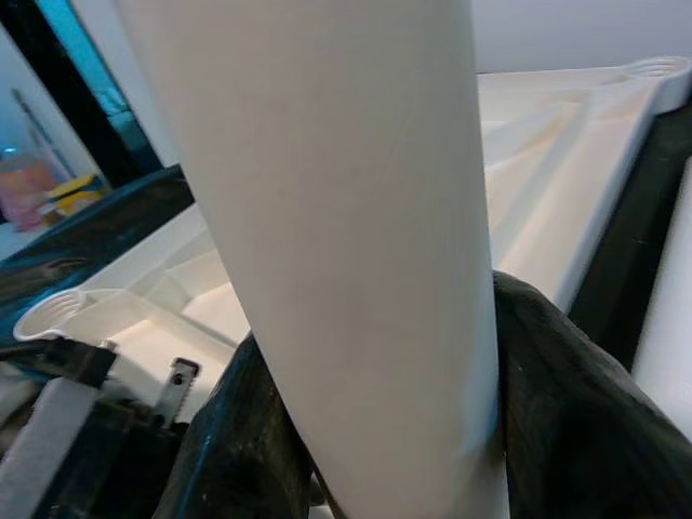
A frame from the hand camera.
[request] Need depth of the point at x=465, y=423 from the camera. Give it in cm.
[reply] Approx. 6.2cm.
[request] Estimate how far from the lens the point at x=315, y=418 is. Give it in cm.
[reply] Approx. 6.1cm.
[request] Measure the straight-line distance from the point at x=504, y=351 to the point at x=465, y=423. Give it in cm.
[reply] Approx. 1.2cm.
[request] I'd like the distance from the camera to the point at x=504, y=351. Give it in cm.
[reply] Approx. 6.5cm.
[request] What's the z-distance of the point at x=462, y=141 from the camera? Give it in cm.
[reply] Approx. 5.4cm.
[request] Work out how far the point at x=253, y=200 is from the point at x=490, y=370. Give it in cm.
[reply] Approx. 4.1cm.
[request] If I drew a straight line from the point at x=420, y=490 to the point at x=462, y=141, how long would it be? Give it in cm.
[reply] Approx. 5.0cm.
